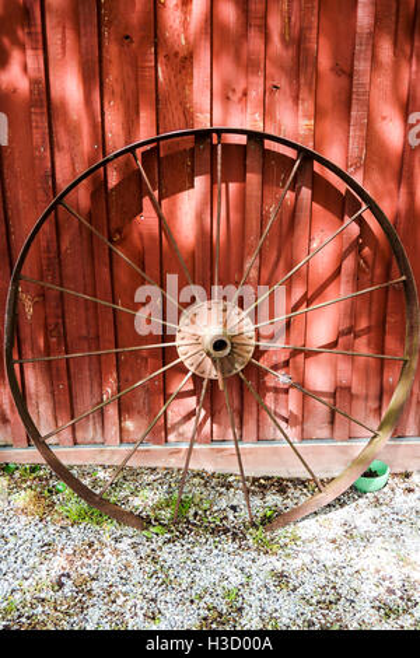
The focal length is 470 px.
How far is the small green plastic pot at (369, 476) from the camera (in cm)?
245.5
